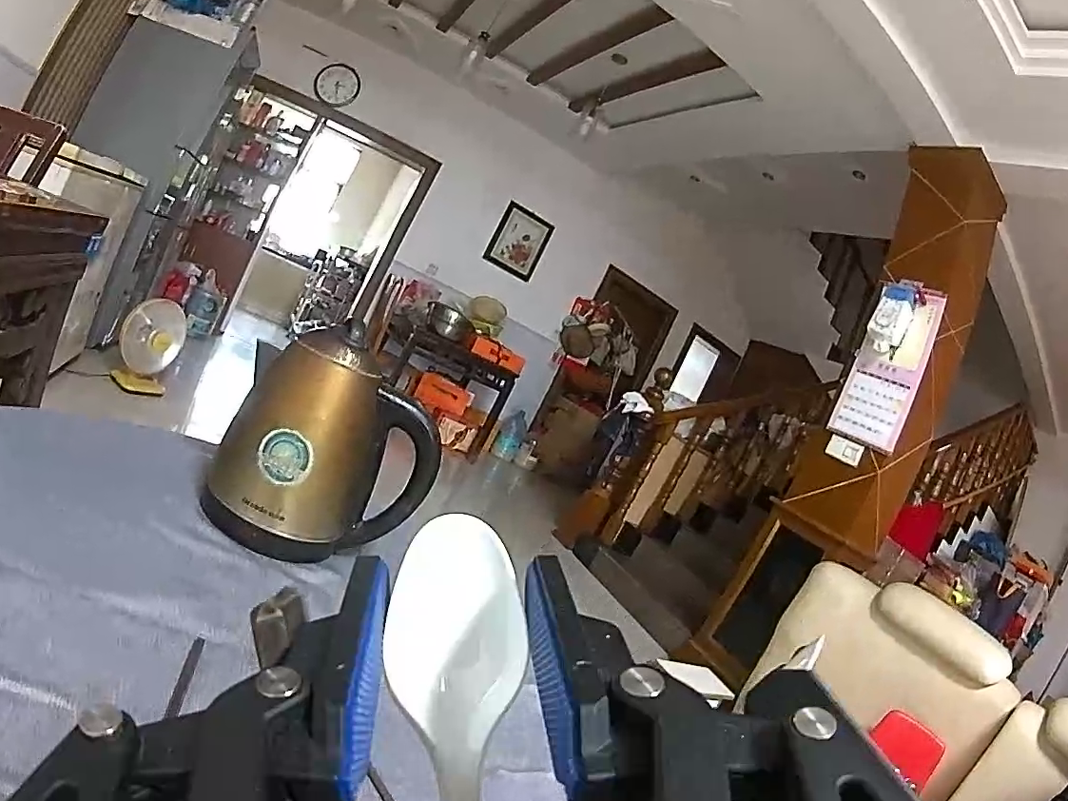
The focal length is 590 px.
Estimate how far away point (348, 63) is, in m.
4.03
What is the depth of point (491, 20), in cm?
317.1
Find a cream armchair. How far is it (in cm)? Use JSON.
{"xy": [897, 649], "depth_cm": 129.8}
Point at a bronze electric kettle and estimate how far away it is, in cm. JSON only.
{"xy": [295, 468], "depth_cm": 52.5}
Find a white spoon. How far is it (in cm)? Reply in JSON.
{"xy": [453, 640], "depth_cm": 12.7}
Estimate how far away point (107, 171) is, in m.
1.60
